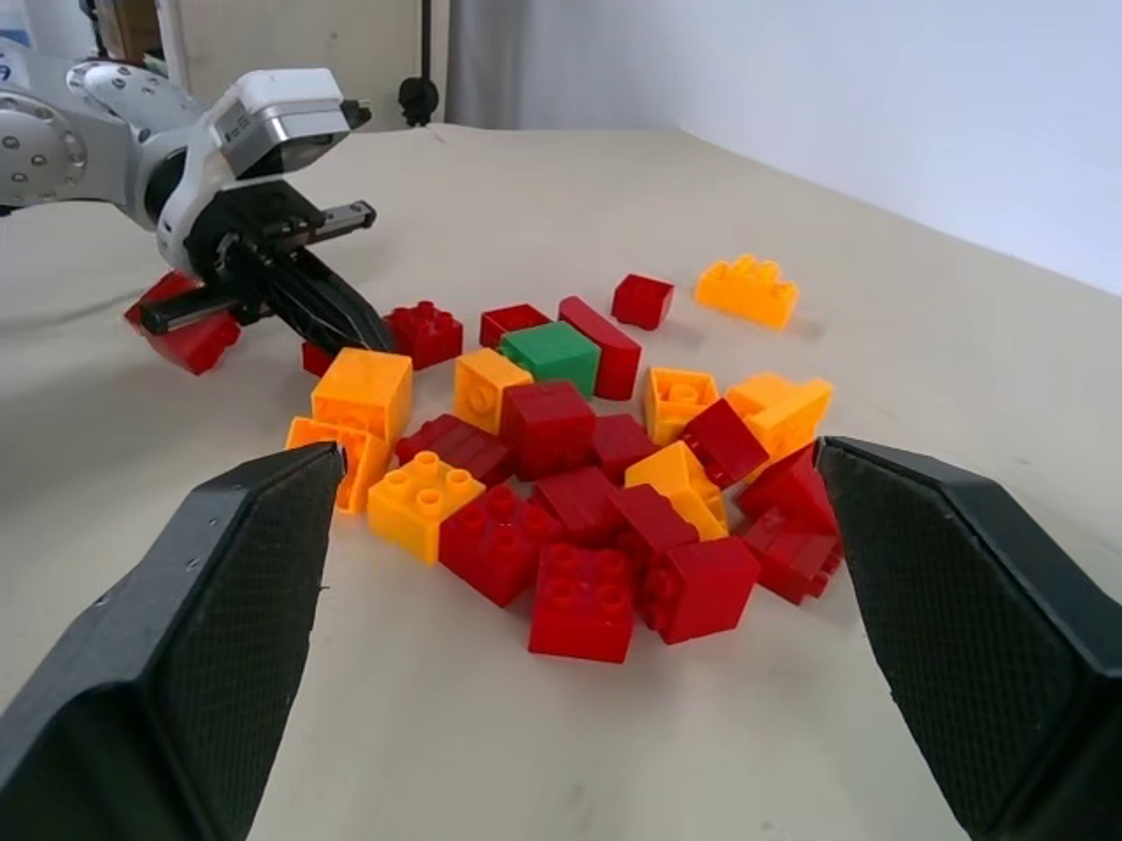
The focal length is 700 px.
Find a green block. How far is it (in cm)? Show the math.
Pixel: (551, 351)
Edges: (504, 337), (596, 366)
Size in pixels = sqrt((596 - 504)^2 + (366 - 337)^2) = 96 px
Physical size: about 4.6 cm
Depth = focal length * physical size / size in pixels = 700 * 4.6 / 96 = 33.5 cm
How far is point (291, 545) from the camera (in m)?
0.082
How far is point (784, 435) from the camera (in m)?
0.304
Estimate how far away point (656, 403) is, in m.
0.314
